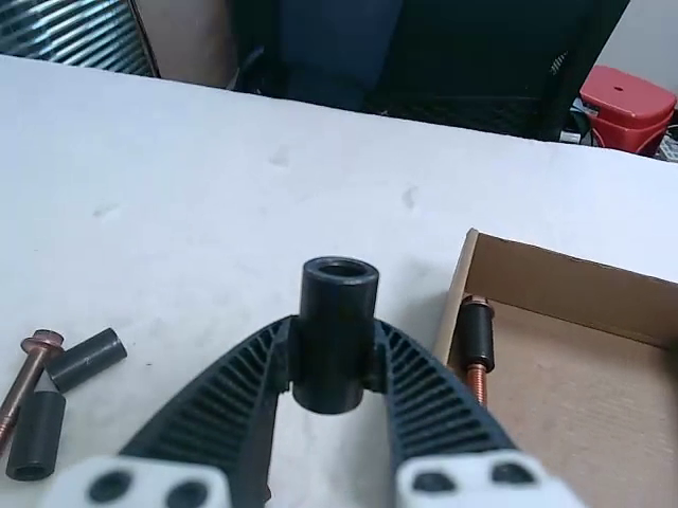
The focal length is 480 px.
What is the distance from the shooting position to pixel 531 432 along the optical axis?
238 mm

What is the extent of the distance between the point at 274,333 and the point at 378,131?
13.96 inches

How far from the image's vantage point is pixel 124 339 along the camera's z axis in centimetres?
26.9

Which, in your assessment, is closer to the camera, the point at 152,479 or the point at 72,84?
the point at 152,479

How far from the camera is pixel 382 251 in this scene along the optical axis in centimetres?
32.9

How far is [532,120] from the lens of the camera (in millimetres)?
731

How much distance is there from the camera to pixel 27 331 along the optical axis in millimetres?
270

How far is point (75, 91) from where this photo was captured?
1.577 ft

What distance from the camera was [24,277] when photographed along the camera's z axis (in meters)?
0.30

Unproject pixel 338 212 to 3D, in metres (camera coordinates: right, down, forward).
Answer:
(-0.008, -0.032, 0.358)

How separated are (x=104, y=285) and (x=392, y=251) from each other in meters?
0.19

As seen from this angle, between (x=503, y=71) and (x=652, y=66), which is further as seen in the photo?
(x=652, y=66)

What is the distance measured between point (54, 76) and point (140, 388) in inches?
16.25

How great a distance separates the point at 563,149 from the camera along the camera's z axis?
44.2 centimetres

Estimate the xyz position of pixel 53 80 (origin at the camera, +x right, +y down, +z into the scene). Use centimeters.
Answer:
(-30.5, -17.9, 49.3)

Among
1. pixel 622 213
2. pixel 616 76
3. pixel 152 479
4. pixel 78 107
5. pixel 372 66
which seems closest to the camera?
pixel 152 479

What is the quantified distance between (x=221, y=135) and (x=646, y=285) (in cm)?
34.7

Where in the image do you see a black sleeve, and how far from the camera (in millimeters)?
[336, 334], 121 millimeters
